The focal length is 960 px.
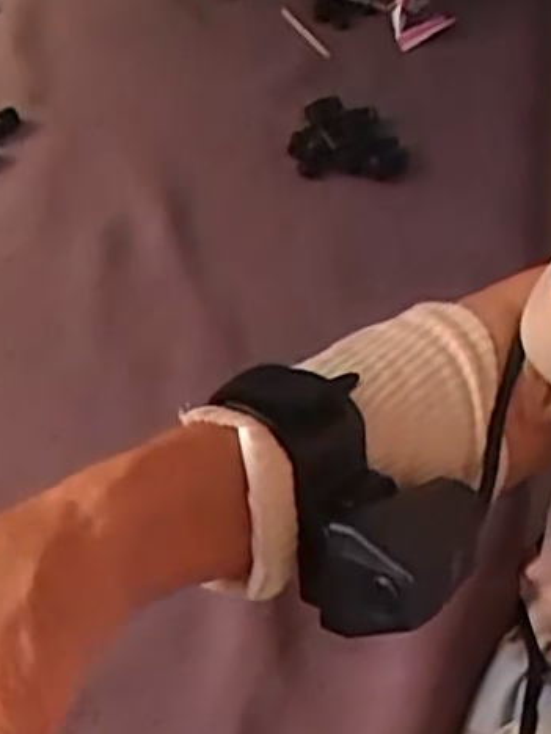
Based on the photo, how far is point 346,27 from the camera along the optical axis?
675 millimetres

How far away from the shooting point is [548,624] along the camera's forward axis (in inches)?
15.28

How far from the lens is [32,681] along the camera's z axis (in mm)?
198

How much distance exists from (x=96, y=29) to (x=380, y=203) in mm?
226

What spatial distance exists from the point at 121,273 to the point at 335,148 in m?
0.157

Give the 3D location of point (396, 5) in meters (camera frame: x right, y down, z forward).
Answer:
(0.079, -0.243, 0.676)

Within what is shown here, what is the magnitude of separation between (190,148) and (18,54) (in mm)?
124

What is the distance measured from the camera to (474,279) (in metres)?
0.607

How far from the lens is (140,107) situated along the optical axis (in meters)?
0.606

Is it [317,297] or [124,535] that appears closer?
[124,535]

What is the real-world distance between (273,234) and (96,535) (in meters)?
0.356

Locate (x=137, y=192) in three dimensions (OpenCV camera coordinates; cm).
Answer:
(-8.1, -10.1, 56.2)

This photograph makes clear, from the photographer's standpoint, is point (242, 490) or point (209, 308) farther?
point (209, 308)

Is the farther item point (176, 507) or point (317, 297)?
point (317, 297)

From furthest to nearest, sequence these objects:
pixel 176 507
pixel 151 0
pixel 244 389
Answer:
pixel 151 0
pixel 244 389
pixel 176 507

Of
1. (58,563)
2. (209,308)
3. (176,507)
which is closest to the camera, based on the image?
(58,563)

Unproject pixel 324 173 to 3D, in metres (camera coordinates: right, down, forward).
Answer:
(0.027, -0.113, 0.579)

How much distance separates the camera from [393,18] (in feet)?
2.220

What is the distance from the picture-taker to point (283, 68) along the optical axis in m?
0.646

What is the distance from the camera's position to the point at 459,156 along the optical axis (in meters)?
0.598

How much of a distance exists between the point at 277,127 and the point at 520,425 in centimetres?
31.5

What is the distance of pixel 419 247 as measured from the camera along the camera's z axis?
58.5 cm

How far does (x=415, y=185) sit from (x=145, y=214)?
0.161 metres
